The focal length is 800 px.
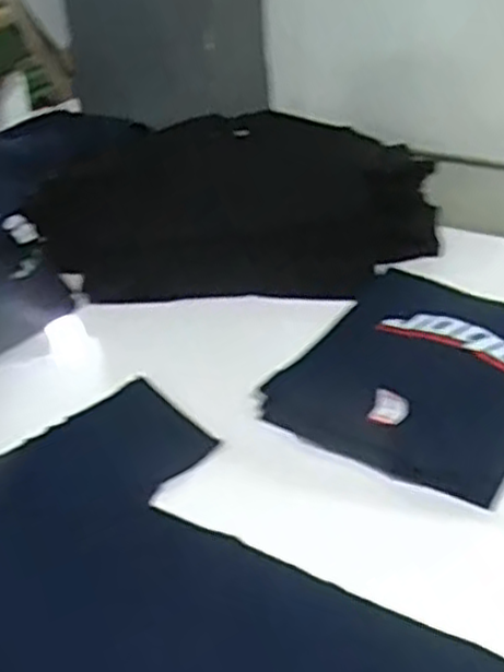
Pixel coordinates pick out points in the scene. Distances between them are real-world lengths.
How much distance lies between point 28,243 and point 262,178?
0.38 m

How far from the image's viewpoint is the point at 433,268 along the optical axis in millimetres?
1188

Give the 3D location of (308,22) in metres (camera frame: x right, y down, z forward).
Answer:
(0.105, -0.580, 1.473)

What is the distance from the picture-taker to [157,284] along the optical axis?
1289mm

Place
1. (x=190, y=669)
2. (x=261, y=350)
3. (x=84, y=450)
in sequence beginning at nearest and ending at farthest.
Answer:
1. (x=190, y=669)
2. (x=84, y=450)
3. (x=261, y=350)

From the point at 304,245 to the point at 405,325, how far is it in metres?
0.29

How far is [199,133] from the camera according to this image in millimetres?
1272

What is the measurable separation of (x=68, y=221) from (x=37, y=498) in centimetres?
51.3

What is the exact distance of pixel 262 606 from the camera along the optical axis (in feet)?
2.53

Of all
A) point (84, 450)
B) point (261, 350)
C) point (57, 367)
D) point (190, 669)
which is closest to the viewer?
point (190, 669)

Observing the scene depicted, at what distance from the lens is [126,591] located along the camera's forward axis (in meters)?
0.81

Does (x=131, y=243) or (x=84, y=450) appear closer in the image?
(x=84, y=450)

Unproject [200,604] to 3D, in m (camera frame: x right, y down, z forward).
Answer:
(-0.050, 0.261, 0.785)

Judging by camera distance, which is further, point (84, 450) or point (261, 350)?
point (261, 350)

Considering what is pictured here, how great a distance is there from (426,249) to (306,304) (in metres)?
0.25

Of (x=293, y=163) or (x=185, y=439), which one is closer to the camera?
(x=185, y=439)

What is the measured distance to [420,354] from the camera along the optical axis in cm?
98.0

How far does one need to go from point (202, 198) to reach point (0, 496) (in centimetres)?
57.3

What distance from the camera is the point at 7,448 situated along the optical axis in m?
0.94

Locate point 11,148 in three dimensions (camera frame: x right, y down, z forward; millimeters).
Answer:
(-399, -313, 1334)

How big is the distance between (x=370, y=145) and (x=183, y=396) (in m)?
0.48

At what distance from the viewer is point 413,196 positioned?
4.118ft

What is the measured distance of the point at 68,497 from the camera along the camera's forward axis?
2.860ft
